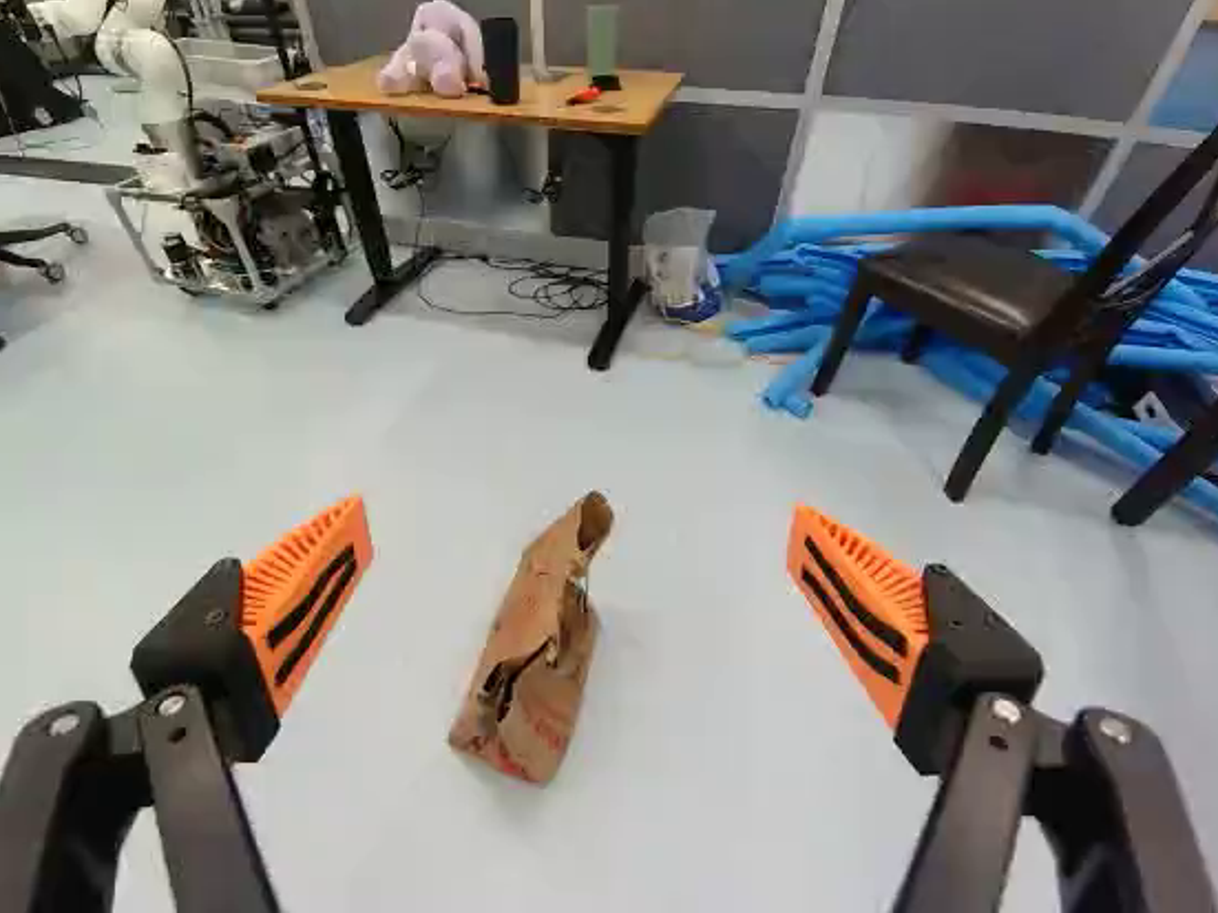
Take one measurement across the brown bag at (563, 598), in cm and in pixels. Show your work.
Real size ≈ 45.4 cm
Edge pixels: (497, 766), (604, 497)
Size in the image = sqrt((604 - 497)^2 + (766 - 497)^2) = 289 px
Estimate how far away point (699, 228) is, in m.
1.73
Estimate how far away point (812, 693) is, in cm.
94.3
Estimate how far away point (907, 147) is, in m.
1.56
